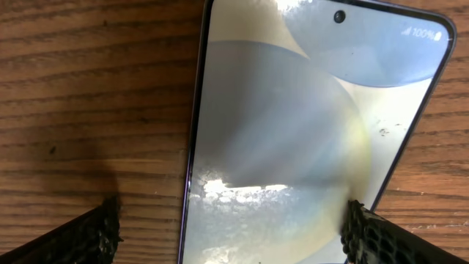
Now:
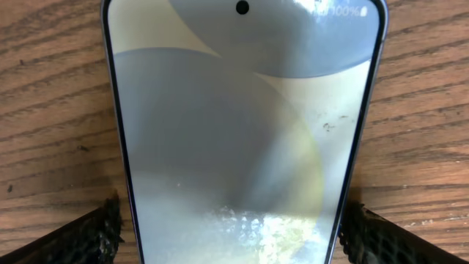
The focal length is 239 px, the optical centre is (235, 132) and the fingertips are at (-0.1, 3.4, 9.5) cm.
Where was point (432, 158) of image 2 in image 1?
[450, 172]
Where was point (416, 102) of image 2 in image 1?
[450, 121]
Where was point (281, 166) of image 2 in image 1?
[336, 163]
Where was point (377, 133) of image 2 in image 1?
[412, 144]
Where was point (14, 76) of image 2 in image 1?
[92, 36]
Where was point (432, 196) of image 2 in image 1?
[441, 205]
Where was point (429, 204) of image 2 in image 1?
[436, 211]
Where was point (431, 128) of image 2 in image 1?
[456, 146]
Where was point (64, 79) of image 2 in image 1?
[144, 48]
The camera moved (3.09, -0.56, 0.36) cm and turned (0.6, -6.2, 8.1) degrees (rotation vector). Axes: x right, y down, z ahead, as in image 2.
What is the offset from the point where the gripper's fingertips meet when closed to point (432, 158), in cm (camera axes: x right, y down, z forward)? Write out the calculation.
In image 1: (450, 172)
Lens distortion: small
Corrected for the turn = (450, 172) rotated by (-0.6, 6.2, -8.1) degrees = (507, 143)
Parallax in x = 507 − 432 = 75 px
Pixels from centre = 507 − 235 = 272 px
Depth = (focal length × move right − pixels from centre × move ahead) / parallax = (239 × 3.09 − 272 × 0.36) / 75 = (738.51 − 97.92) / 75 = 640.59 / 75 = 8.5 cm
Right of the camera ≈ 7.2 cm
Down from the camera ≈ 1.0 cm
Offset = (right, down, depth) − fingertips = (7.2, 1.0, 8.5) − (-0.1, 3.4, 9.5) = (7.3, -2.4, -1.0) cm
Between the fingers? no
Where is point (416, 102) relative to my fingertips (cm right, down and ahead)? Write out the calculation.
In image 1: (450, 121)
Lens distortion: small
Corrected for the turn = (450, 121) rotated by (-0.6, 6.2, -8.1) degrees = (498, 87)
Parallax in x = 498 − 416 = 82 px
Pixels from centre = 498 − 235 = 263 px
Depth = (focal length × move right − pixels from centre × move ahead) / parallax = (239 × 3.09 − 263 × 0.36) / 82 = (738.51 − 94.68) / 82 = 643.83 / 82 = 7.9 cm
Right of the camera = (x − centre x) × depth / focal length = (416 − 235) × 7.9 / 239 = 6.0 cm
Down from the camera = (y − centre y) × depth / focal length = (102 − 132) × 7.9 / 239 = -1.0 cm
Offset = (right, down, depth) − fingertips = (6.0, -1.0, 7.9) − (-0.1, 3.4, 9.5) = (6.1, -4.4, -1.6) cm
Between the fingers? no
